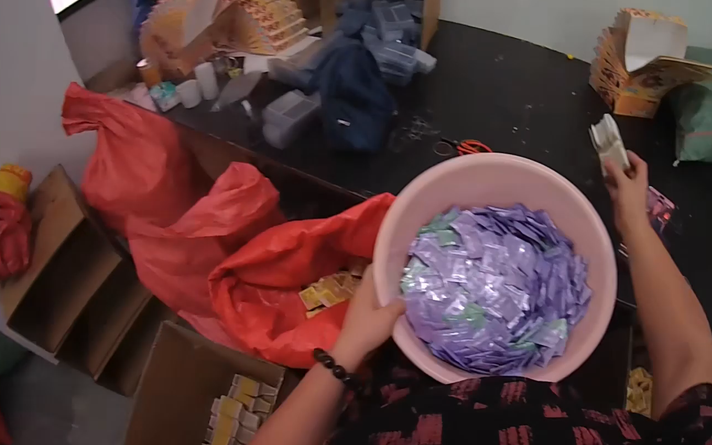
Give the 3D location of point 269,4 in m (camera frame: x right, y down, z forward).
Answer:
(-0.348, -0.810, 1.057)

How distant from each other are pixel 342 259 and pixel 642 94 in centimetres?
102.2

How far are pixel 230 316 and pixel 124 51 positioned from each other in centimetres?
234.6

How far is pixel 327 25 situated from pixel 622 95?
0.964m

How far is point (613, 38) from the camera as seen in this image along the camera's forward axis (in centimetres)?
70.5

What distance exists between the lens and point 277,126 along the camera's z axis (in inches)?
29.85

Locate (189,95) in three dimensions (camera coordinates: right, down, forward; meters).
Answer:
(-0.557, -0.405, 0.959)

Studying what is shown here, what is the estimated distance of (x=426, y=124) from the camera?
79.5 centimetres

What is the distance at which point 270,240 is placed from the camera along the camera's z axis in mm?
648

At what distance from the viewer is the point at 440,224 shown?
55.4 centimetres

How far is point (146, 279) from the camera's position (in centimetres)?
81.5

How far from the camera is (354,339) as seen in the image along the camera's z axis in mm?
369

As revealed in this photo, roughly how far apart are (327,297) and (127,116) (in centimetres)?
73.0

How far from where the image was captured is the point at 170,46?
976 millimetres

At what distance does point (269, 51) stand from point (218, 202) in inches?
30.21

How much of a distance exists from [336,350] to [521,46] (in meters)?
1.368

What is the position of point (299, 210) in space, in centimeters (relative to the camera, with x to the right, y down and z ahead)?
(-24.3, -4.9, 145.3)

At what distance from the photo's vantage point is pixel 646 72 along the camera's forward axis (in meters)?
0.608
